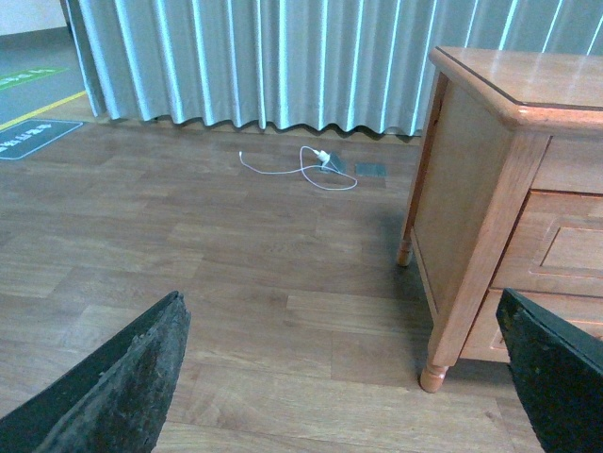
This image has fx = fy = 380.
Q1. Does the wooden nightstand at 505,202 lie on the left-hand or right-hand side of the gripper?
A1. Right.

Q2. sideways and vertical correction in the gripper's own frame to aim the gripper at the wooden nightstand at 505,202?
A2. 23.1 centimeters to the right, 11.9 centimeters down.

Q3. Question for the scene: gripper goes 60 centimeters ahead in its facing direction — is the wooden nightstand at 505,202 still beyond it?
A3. No.

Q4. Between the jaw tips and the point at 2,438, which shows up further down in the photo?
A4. The point at 2,438.

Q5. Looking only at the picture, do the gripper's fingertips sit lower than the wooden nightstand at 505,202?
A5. Yes.

